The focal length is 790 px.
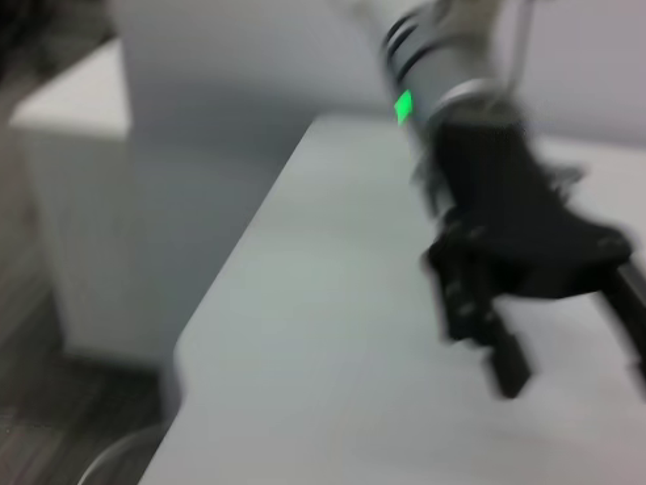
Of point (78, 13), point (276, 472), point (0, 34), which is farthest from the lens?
point (78, 13)

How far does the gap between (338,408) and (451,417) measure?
0.06 m

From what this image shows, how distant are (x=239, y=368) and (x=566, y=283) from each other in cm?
19.3

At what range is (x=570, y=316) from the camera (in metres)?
0.52

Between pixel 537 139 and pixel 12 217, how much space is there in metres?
1.46

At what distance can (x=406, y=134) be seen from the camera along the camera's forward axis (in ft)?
2.42

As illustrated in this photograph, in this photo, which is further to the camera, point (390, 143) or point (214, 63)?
point (214, 63)

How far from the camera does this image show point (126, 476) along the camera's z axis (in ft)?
4.09

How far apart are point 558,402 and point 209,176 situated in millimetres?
584

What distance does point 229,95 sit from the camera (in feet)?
2.87

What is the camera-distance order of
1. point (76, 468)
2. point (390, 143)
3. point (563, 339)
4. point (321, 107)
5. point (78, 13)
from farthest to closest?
point (78, 13) > point (76, 468) > point (321, 107) > point (390, 143) > point (563, 339)

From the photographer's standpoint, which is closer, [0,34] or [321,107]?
[321,107]

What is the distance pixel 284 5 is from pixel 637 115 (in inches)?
14.12

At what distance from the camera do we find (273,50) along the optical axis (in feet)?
2.71

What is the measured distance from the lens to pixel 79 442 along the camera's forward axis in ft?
4.27

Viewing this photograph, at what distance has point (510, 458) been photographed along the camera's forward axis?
0.41 meters

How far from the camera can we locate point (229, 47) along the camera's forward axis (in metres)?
0.84

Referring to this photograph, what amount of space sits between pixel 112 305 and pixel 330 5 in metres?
0.73

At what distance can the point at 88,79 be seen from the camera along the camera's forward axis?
1276 millimetres

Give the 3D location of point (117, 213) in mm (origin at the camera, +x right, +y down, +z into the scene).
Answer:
(-312, -44, 1207)

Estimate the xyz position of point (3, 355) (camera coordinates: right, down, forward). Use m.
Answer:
(-0.590, 0.209, 1.470)

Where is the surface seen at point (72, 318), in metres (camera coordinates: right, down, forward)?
(-0.434, 0.132, 1.378)
